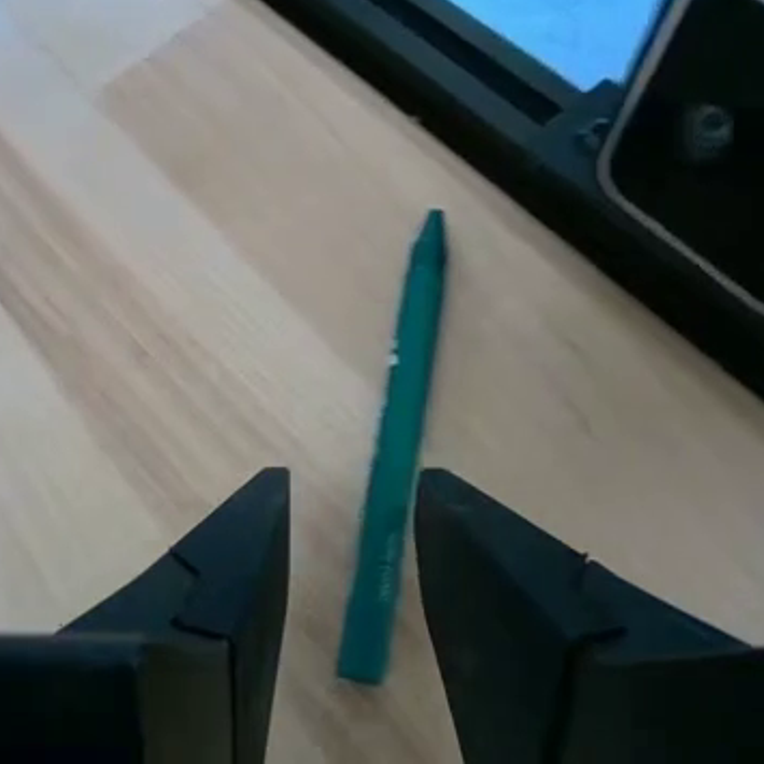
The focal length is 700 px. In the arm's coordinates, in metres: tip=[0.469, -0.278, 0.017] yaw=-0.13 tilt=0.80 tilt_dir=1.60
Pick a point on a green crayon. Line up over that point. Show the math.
Green crayon: pixel (392, 461)
Going straight down, the gripper lands at: (363, 525)
Offset right in the image ≈ 0.006 m
Offset up in the image ≈ 0.011 m
Image right, in the arm's axes = (cos(yaw), sin(yaw)) = (cos(-0.13), sin(-0.13)) = (0.992, -0.130)
Image up, in the arm's axes = (-sin(yaw), cos(yaw)) = (0.130, 0.992)
Move = offset right · image right + offset up · image up = 0.006 · (0.992, -0.130) + 0.011 · (0.130, 0.992) = (0.007, 0.010) m
Goal = tip + move = (0.469, -0.278) + (0.007, 0.010) = (0.476, -0.268) m
Distance to move = √(0.007² + 0.010²) = 0.012 m
Lined up before the move (within 0.02 m)? 0.012 < 0.02, so yes
